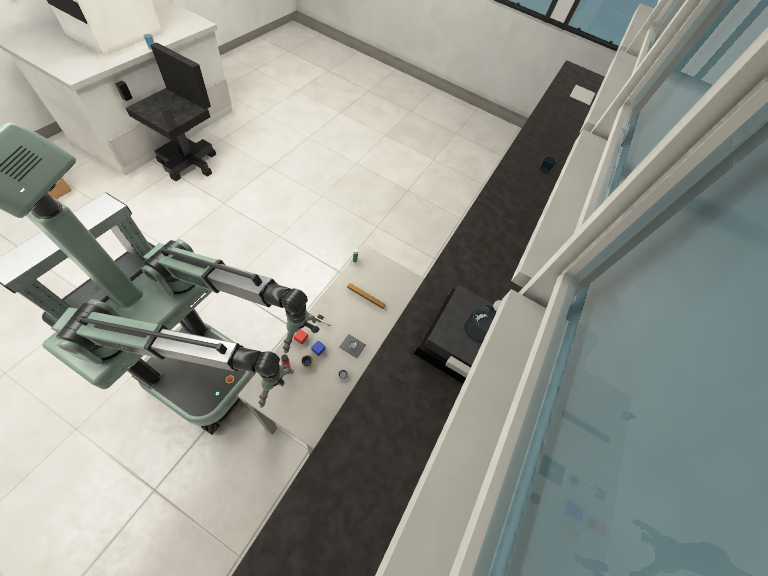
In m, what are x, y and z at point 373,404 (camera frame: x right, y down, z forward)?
(-0.042, 0.465, 1.404)

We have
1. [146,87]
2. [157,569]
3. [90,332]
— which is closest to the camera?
[90,332]

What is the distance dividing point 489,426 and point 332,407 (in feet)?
2.701

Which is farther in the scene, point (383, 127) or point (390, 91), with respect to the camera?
point (390, 91)

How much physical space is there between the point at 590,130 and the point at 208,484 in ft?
8.984

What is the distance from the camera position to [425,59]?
4455 mm

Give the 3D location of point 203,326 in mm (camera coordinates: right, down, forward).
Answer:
(-1091, 233, 2127)

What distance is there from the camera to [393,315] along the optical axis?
5.817 ft

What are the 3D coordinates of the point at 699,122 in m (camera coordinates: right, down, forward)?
(0.529, -0.277, 0.590)

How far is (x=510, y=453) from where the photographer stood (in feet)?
2.202

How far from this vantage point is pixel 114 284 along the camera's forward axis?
1267 mm

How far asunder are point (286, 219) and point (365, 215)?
703 mm

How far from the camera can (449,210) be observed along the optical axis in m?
3.432

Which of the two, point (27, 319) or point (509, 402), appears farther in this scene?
point (27, 319)

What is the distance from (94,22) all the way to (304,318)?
9.554 ft

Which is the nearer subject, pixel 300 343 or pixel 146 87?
pixel 300 343

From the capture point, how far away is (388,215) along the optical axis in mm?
3277

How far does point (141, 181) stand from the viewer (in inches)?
119.91

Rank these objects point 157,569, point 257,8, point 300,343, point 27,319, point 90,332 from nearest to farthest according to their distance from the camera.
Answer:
point 90,332
point 300,343
point 157,569
point 27,319
point 257,8

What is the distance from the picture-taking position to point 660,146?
2.164ft

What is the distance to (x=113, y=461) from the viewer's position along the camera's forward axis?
1.986 m

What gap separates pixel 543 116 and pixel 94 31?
3305 millimetres

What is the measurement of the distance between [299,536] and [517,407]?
89.9cm
